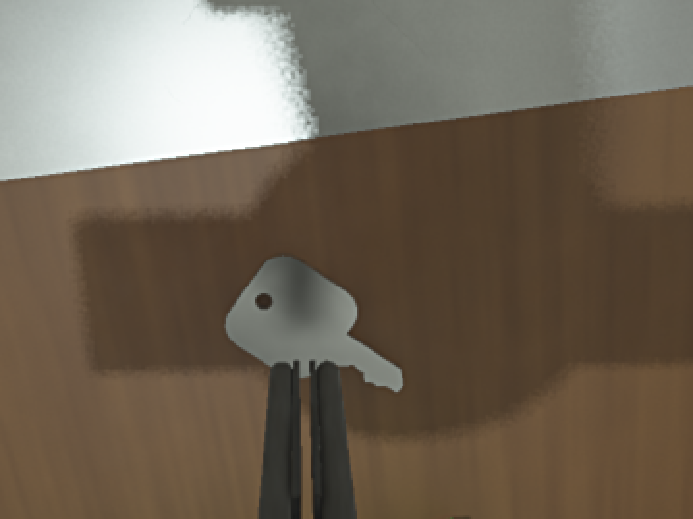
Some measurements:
the key at pixel [304, 321] distance from viewpoint: 142 mm.
point [387, 72] depth (from camera): 130 mm.
point [456, 191] depth from viewpoint: 138 mm.
point [356, 211] distance to camera: 138 mm.
distance camera to point [678, 381]: 156 mm.
